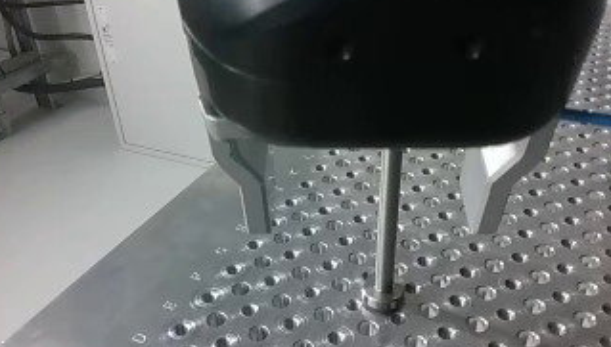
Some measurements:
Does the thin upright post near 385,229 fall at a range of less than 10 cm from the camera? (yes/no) No
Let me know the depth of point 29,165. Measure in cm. 173.2 cm
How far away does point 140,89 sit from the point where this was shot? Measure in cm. 163.6 cm
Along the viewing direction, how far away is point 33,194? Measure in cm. 160.1 cm
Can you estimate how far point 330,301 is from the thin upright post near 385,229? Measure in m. 0.046 m
